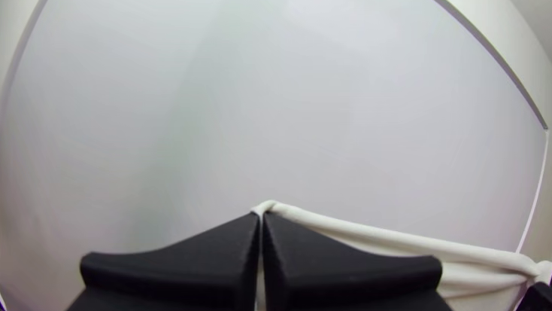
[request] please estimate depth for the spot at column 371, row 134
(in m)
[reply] 0.549
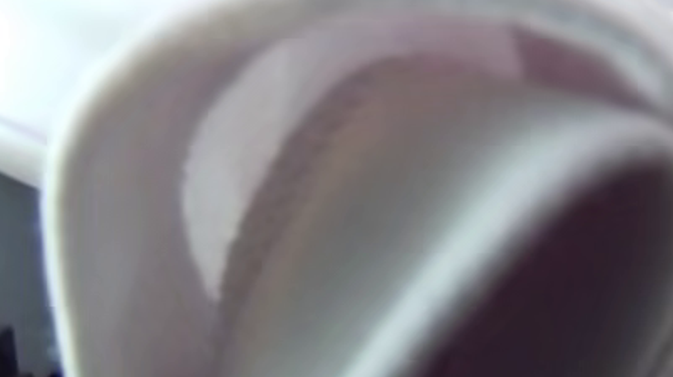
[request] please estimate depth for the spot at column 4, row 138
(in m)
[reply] 1.140
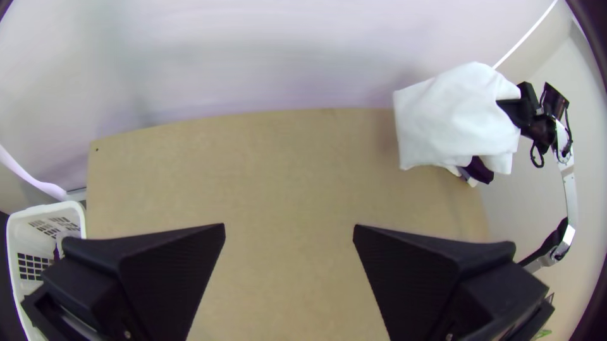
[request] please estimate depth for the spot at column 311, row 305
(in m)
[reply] 0.355
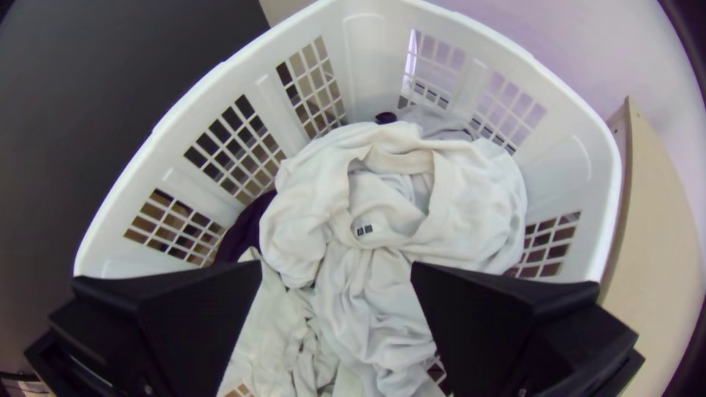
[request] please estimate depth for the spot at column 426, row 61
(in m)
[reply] 0.289
